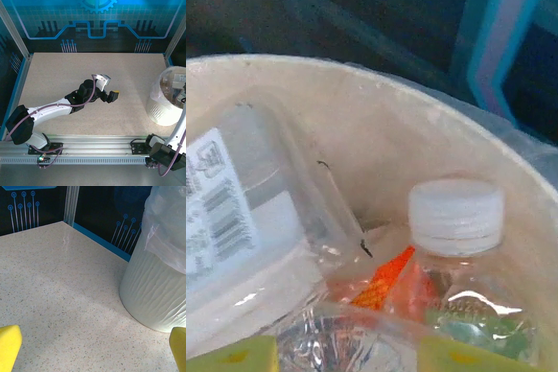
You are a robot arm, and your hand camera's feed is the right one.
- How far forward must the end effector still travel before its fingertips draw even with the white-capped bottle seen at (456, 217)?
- 6.9 centimetres
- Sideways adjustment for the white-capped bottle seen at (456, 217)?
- 4.2 centimetres to the right
